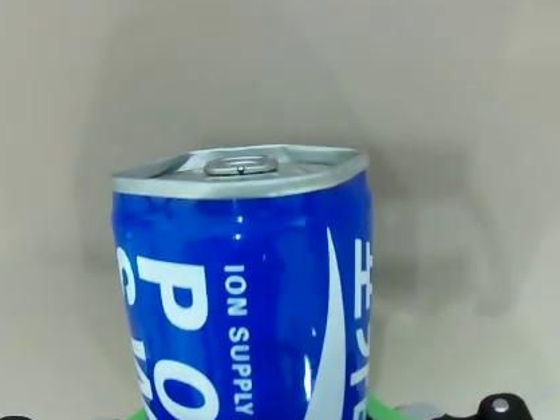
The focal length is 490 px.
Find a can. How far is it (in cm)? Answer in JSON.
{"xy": [245, 242], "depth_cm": 7.4}
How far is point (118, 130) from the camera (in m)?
0.149
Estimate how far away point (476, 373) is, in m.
0.153
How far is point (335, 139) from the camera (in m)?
0.141
